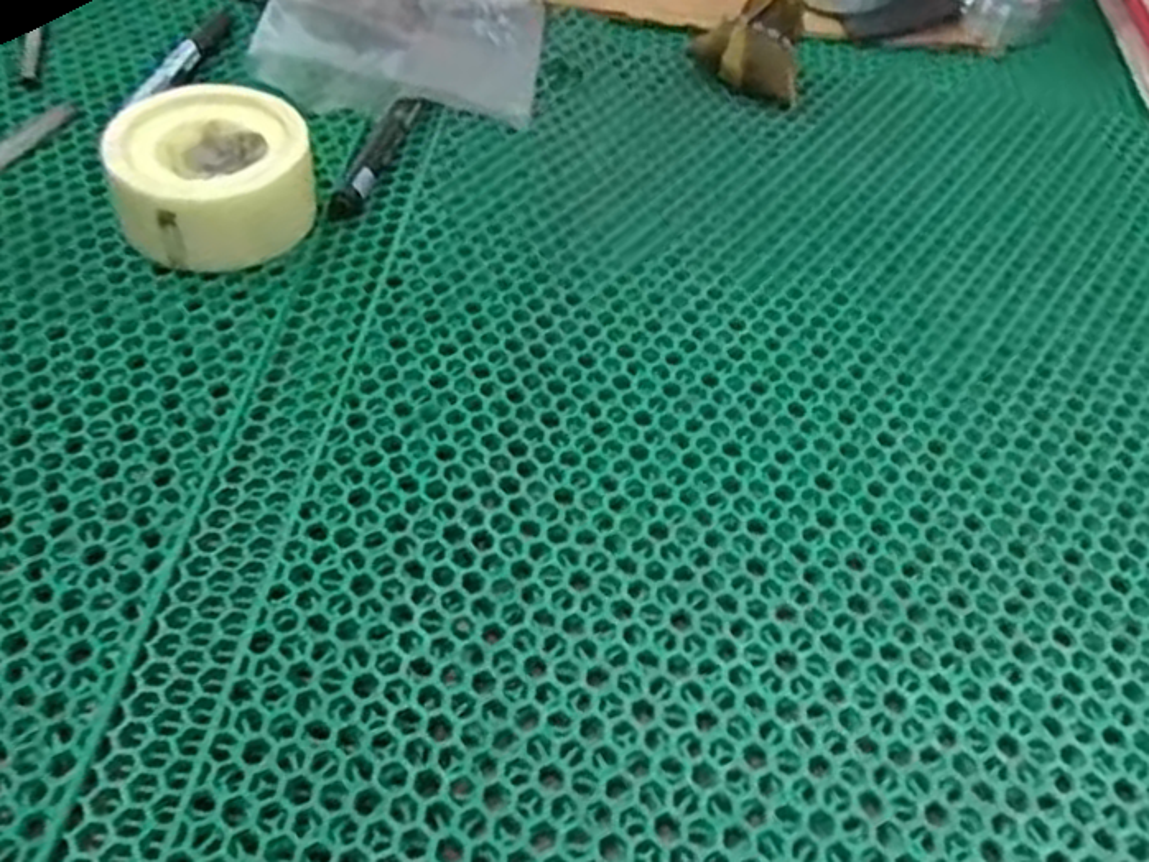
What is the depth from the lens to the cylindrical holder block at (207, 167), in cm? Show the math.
Opposite edges: (104, 178), (315, 178)
True size across the line of sight ≈ 10.5 cm
Apparent size = 315 − 104 = 211 px
Focal length ≈ 1090 px
Distance = focal length × true size ÷ apparent size = 1090 × 10.5 ÷ 211 = 54.2 cm
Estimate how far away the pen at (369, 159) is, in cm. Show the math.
Opposite edges: (411, 98), (334, 220)
True size across the line of sight ≈ 7.9 cm
Apparent size = √((411 − 334)² + (220 − 98)²) = 144 px
Distance = focal length × true size ÷ apparent size = 1090 × 7.9 ÷ 144 = 59.8 cm
